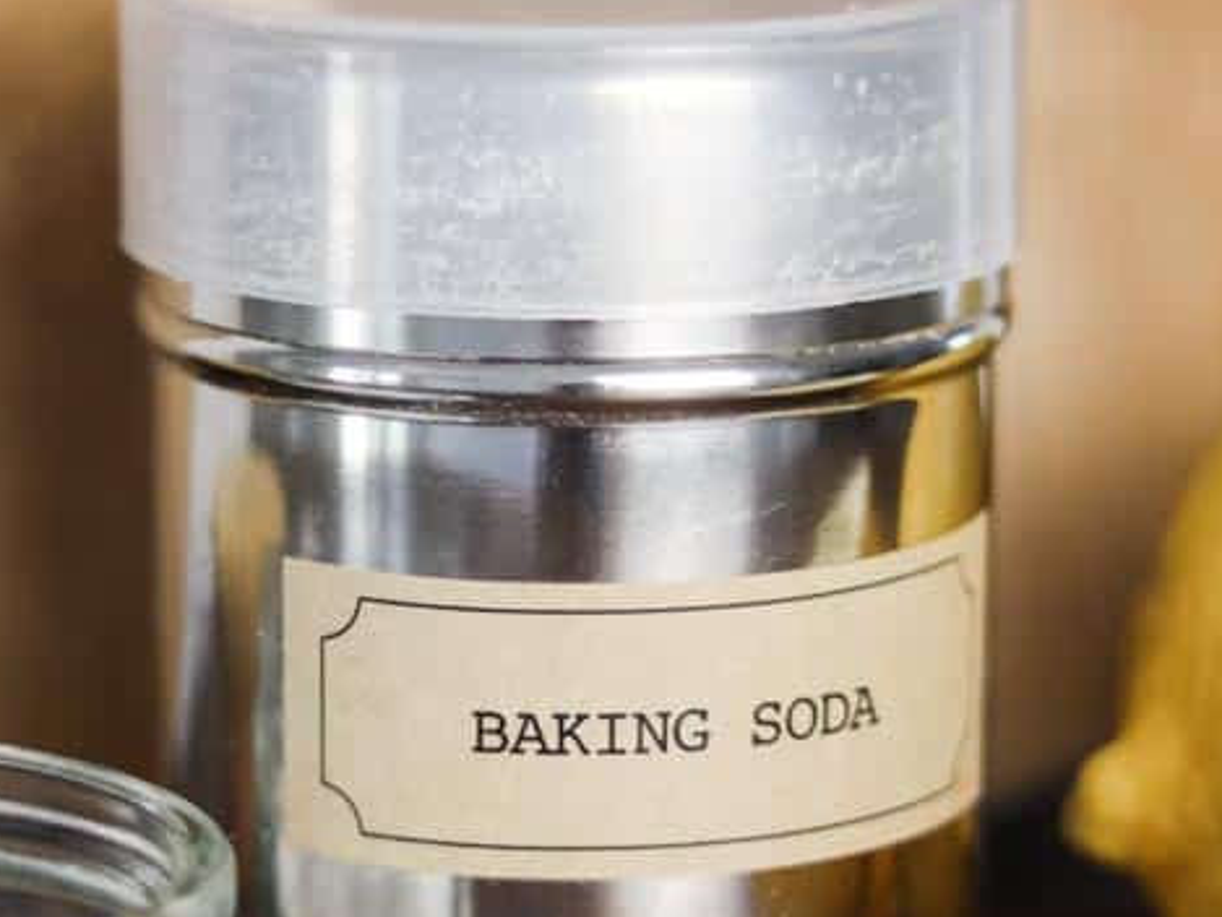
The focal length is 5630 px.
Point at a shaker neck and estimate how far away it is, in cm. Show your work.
Location: (574, 345)
Edge pixels: (144, 334), (994, 345)
Span in the image = sqrt((994 - 144)**2 + (345 - 334)**2) = 850 px
Physical span ~ 6.7 cm
Distance from the camera = focal length * physical span / span in the image = 5630 * 6.7 / 850 = 44.4 cm
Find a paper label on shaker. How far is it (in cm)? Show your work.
Location: (631, 717)
Edge pixels: (282, 735), (980, 699)
Span in the image = sqrt((980 - 282)**2 + (735 - 699)**2) = 699 px
Physical span ~ 5.6 cm
Distance from the camera = focal length * physical span / span in the image = 5630 * 5.6 / 699 = 45.1 cm
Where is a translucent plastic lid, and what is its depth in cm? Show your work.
Location: (569, 108)
Edge pixels: (131, 108), (1012, 115)
Span in the image = sqrt((1012 - 131)**2 + (115 - 108)**2) = 881 px
Physical span ~ 7.0 cm
Distance from the camera = focal length * physical span / span in the image = 5630 * 7.0 / 881 = 44.7 cm
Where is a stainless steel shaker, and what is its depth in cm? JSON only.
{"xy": [584, 548], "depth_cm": 44.5}
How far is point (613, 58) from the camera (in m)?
0.44
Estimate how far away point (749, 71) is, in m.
0.44
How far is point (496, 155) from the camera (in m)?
0.44
